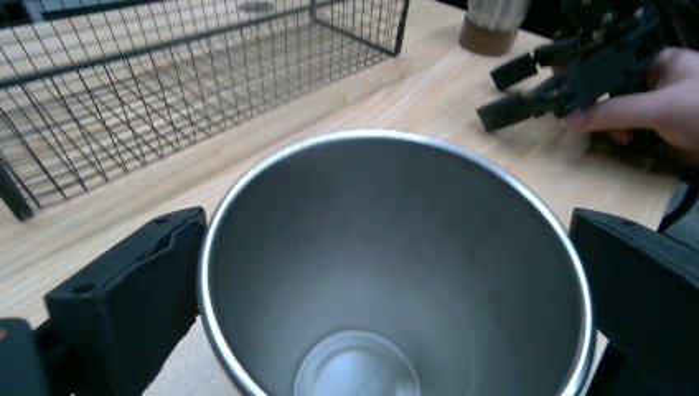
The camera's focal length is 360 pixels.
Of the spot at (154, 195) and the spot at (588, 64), the spot at (154, 195) is lower.
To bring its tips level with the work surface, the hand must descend 9 cm.
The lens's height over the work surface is 18 cm.
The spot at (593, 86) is 6 cm above the work surface.
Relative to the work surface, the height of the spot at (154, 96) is 0 cm.
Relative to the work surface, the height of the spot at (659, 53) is 8 cm.
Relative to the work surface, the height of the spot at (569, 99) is 5 cm.
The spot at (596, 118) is 4 cm above the work surface.
